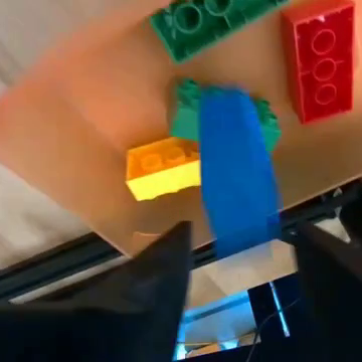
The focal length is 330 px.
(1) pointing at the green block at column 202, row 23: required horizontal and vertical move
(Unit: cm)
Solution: left: 1.7, up: 7.0
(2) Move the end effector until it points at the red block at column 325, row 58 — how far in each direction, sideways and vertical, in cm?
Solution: right: 4.5, up: 5.6
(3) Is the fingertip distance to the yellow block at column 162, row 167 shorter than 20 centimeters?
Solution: Yes
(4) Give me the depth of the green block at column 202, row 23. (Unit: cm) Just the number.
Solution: 14.5
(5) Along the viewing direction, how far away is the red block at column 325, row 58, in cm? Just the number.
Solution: 16.7
